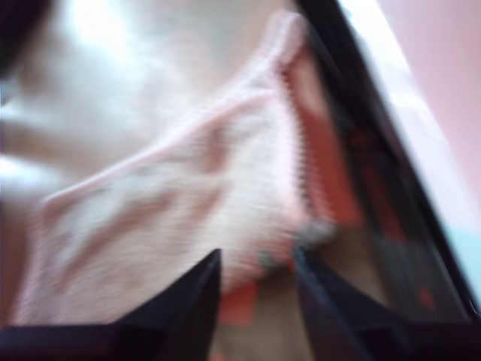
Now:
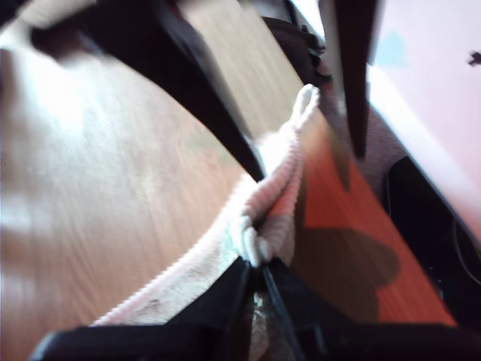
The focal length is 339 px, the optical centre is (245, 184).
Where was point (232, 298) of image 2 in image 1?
on the gripper
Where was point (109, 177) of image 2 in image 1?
[109, 75]
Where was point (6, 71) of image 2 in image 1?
out of view
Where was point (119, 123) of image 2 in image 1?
[124, 27]
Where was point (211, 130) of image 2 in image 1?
moved
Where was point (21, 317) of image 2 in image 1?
[30, 193]
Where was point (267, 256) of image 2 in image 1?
moved
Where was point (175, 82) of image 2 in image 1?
moved
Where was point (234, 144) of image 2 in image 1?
moved
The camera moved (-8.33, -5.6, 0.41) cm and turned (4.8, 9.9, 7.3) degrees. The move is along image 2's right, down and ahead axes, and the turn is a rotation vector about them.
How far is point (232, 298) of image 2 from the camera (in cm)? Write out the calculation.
In image 1: it moves with the camera, so can't triangulate
Estimated depth ≈ 9.2 cm
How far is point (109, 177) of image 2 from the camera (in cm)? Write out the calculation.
In image 1: (109, 75)
Lens distortion: small
Corrected for the turn = (109, 75) rotated by (-4.8, -9.9, -7.3) degrees = (27, 120)
Parallax in x = 27 − 109 = -82 px
Pixels from centre = 27 − 245 = -218 px
Depth = (focal length × move right − pixels from centre × move ahead) / parallax = (339 × (-8.33) − (-218) × 0.41) / (-82) = (-2823.87 − (-89.38)) / (-82) = -2734.49 / (-82) = 33.3 cm
